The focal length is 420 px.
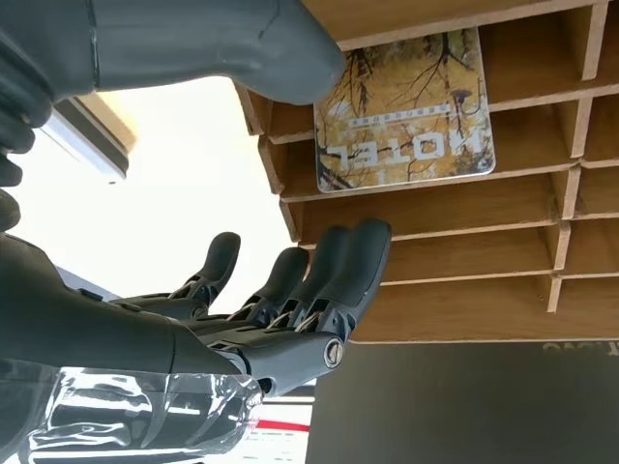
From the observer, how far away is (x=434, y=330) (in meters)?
0.193

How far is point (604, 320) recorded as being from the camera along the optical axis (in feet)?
0.580

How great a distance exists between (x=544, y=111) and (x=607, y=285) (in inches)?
3.46

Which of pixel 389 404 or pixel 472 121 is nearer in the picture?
pixel 472 121

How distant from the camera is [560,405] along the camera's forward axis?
0.238 meters

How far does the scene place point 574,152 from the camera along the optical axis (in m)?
0.135

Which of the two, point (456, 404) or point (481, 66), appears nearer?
point (481, 66)

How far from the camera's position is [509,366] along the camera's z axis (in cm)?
26.1

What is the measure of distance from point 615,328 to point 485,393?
0.100 m

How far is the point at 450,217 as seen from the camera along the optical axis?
0.537 feet

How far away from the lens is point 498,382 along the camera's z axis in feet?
0.840

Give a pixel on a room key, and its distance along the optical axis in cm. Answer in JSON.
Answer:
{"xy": [403, 111], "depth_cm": 13.3}

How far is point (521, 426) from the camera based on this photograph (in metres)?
0.234

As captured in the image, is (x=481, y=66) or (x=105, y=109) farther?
(x=105, y=109)

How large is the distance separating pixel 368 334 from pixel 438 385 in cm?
9.6

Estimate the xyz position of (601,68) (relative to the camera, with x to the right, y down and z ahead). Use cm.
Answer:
(8.5, -4.8, 12.2)

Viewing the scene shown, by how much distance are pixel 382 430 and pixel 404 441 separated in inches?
0.56

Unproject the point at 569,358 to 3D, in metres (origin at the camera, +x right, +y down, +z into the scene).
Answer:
(0.160, 0.078, 0.256)
